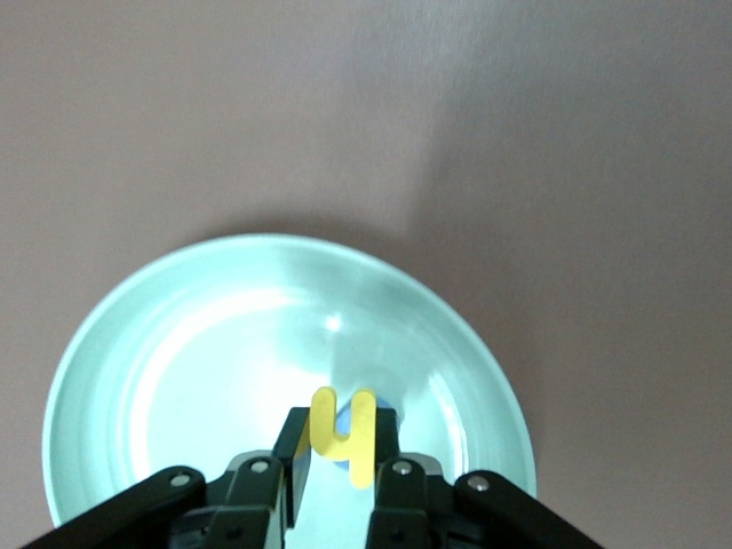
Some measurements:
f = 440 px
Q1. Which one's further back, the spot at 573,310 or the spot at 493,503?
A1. The spot at 573,310.

